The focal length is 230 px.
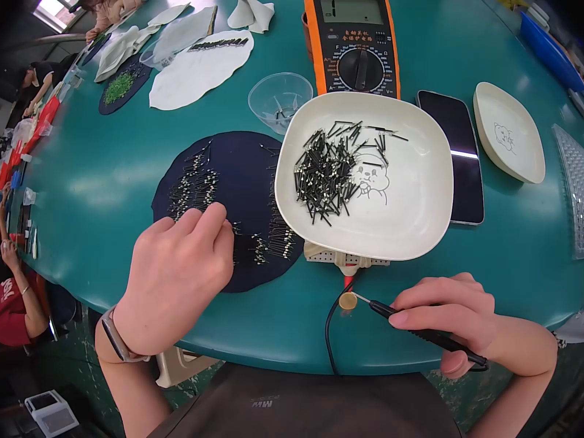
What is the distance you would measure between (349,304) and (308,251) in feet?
0.194

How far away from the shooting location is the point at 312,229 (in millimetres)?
188

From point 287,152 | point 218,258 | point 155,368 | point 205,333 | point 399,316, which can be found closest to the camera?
point 399,316

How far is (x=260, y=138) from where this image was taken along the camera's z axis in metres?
0.247

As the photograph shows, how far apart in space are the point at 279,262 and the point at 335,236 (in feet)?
0.225

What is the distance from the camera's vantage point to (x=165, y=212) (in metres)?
0.251

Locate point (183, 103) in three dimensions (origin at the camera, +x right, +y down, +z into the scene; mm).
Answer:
(-159, -175, 275)

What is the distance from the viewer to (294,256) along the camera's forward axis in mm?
224

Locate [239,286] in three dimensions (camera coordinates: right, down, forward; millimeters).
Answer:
(-55, 70, 225)

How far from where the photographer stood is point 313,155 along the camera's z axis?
7.76 inches

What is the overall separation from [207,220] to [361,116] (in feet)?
0.563

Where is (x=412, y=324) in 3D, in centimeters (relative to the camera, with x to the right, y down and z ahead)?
(7.6, 6.5, 11.5)

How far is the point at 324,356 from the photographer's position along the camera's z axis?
20.7 centimetres

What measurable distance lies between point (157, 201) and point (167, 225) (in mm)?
129

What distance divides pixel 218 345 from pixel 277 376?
104 millimetres

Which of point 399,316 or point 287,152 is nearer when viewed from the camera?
point 399,316

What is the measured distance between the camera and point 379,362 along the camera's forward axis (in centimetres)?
19.1

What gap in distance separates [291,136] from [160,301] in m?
0.170

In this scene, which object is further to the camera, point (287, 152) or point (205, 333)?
point (205, 333)

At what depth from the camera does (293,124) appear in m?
0.186

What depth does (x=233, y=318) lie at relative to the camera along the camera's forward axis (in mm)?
223

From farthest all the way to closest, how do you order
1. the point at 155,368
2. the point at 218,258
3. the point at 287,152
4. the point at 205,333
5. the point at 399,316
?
the point at 155,368 → the point at 205,333 → the point at 287,152 → the point at 218,258 → the point at 399,316
